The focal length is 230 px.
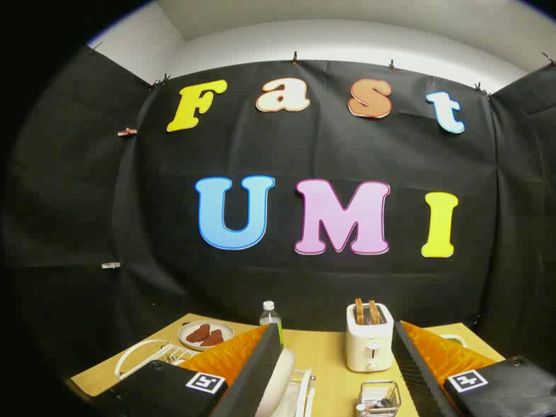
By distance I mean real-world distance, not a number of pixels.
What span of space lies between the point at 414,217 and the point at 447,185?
9.25 inches

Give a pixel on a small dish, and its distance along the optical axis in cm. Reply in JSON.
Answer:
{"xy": [206, 334], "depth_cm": 61.2}

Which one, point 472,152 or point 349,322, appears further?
point 472,152

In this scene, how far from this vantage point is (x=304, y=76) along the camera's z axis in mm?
923

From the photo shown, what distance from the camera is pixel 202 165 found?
90.9 cm

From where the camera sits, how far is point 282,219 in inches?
32.41

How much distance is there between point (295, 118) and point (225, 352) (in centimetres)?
93.9

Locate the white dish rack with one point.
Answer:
[301, 410]

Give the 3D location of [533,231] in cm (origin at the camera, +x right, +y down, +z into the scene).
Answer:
(100.8, 7.1, 50.0)

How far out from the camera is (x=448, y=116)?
802mm

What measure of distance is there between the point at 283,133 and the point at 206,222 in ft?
1.601

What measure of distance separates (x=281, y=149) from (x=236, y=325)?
2.502 ft

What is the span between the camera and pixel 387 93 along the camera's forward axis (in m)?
0.861

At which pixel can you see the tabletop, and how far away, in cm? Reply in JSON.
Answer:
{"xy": [328, 356], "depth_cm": 51.9}

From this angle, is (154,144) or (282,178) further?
(154,144)

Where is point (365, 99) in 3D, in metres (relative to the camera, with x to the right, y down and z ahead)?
(0.341, -0.560, 0.867)

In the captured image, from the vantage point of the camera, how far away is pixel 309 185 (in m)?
0.823

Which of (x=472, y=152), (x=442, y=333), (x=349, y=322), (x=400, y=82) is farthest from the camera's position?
(x=400, y=82)

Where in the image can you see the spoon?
(377, 405)

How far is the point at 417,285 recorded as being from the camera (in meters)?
0.711

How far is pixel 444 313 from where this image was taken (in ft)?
2.209

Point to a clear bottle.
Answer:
(270, 317)
